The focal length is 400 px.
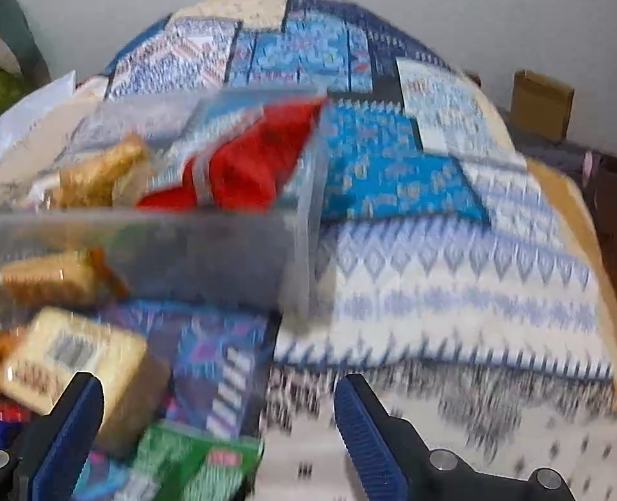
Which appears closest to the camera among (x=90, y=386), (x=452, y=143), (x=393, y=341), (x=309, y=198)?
(x=90, y=386)

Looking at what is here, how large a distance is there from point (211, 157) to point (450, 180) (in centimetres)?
21.6

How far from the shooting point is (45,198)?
232 millimetres

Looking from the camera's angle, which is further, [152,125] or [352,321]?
[152,125]

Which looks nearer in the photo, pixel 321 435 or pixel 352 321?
pixel 321 435

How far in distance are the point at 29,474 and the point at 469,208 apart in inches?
11.28

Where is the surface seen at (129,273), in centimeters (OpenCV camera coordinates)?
(-10.4, 1.3, 21.5)

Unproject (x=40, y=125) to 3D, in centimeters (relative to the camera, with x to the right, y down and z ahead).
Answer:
(-36.7, -18.9, 44.9)

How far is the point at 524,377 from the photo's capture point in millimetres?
182

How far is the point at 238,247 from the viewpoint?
0.616ft

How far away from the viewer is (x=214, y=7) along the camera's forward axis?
0.571 m

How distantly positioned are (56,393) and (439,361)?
7.19 inches

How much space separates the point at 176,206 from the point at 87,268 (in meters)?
0.073

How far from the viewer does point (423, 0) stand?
1142mm

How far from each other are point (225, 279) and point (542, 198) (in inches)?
11.36

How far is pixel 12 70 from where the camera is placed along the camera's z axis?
3.916 feet

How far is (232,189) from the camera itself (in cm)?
16.7

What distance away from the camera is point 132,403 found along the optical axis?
6.09 inches

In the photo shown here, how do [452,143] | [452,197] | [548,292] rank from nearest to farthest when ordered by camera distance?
[548,292], [452,197], [452,143]

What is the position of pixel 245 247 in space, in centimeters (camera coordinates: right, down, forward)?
(-3.0, -0.1, 18.7)

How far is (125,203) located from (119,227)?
0.147 feet

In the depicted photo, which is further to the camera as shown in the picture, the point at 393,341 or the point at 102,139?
the point at 102,139

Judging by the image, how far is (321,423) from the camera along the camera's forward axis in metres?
0.168
